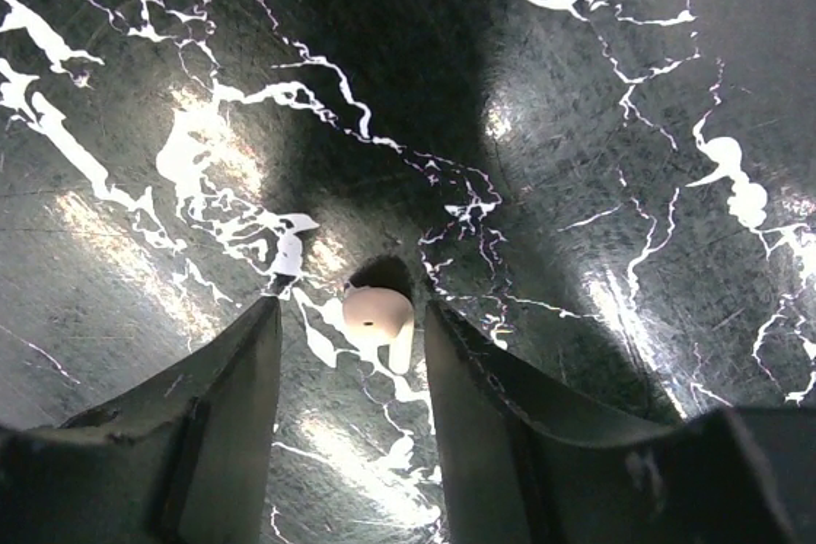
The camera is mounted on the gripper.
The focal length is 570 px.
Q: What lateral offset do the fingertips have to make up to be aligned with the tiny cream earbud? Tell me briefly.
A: Something like 0.7 cm to the right.
